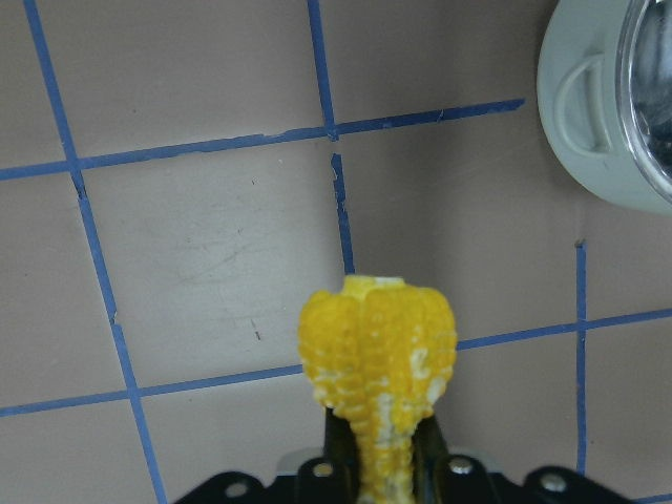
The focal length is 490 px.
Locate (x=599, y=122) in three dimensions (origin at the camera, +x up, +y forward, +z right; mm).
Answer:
(94, 353, 188)

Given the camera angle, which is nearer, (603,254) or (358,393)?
(358,393)

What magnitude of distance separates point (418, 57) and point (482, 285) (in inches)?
9.15

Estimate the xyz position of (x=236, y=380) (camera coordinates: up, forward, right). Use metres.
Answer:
(-0.137, 0.511, -0.109)

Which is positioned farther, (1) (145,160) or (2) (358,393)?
(1) (145,160)

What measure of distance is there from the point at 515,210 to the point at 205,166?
0.30 meters

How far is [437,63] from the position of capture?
441 millimetres

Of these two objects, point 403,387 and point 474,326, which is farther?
point 474,326

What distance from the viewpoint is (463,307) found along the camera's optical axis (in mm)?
507

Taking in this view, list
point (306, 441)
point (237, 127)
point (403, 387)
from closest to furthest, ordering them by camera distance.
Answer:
point (403, 387), point (237, 127), point (306, 441)

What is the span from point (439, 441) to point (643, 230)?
1.540ft

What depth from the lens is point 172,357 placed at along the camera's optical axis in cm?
49.9

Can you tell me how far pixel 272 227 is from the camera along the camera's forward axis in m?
0.47

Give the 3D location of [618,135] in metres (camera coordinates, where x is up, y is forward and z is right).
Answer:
(0.081, 0.342, 0.196)

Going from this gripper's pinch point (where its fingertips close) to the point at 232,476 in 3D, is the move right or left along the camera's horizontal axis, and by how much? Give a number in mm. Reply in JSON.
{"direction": "left", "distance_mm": 37}

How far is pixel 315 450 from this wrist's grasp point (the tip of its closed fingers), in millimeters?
33

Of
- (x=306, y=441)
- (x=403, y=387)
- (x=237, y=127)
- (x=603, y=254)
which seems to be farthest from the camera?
(x=306, y=441)

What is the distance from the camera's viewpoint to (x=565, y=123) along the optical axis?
0.39 metres

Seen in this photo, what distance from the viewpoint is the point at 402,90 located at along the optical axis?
446mm

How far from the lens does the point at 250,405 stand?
520 mm

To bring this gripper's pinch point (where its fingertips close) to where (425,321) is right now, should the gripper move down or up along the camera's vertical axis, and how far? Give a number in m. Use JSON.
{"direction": "up", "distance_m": 0.038}

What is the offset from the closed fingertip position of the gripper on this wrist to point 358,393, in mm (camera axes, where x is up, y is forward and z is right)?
(18, -21, -7)

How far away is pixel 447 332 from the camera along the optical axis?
0.483ft

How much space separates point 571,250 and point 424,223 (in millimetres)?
158

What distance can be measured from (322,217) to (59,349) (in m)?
0.30

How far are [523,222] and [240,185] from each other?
0.28 meters

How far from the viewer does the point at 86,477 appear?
0.53 metres
